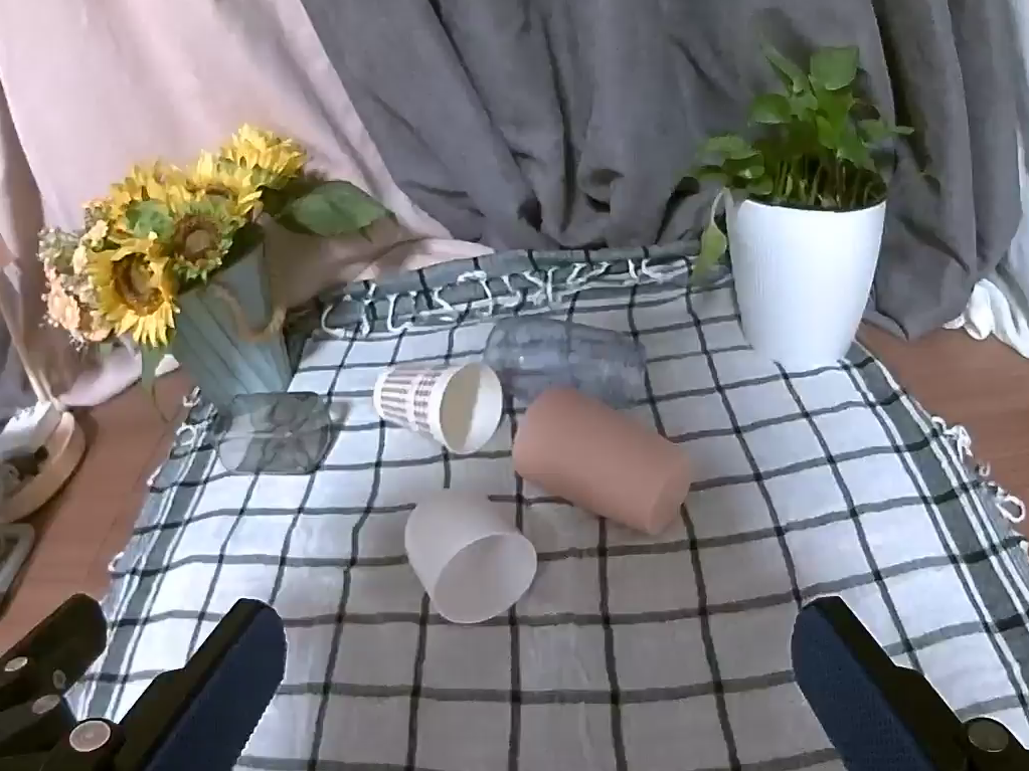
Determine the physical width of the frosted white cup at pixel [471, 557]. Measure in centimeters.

Maybe 8.4cm.

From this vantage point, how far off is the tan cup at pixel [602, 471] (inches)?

Looks like 15.1in.

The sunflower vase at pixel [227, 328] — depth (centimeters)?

Roughly 52.1cm.

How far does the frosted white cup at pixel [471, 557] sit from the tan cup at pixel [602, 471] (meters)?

Best guess: 0.100m.

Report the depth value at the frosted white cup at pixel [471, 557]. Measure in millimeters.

About 340mm.

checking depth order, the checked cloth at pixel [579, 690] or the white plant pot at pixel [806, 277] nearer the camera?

The checked cloth is closer to the camera.

